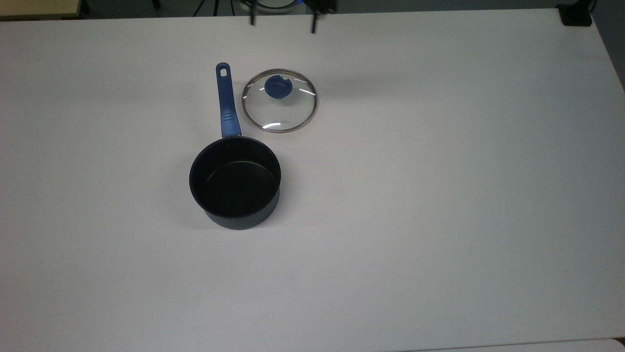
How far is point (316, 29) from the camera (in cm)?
65.9
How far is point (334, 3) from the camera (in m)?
0.610
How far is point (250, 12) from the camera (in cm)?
63.6
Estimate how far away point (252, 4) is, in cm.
62.8
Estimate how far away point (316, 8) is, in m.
0.619
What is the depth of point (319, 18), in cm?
64.1
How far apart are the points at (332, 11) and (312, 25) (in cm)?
4.1
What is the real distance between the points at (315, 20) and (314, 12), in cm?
1.6
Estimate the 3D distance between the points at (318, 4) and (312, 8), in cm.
0.9
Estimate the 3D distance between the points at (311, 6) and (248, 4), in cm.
9.0
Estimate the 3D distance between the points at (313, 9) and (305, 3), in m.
0.017
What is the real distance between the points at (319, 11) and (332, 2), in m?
0.024
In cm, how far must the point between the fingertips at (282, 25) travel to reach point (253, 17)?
4.6
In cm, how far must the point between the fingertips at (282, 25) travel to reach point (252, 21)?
4.6
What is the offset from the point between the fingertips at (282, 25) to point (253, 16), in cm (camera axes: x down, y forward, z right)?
-0.6, -1.9, -4.2
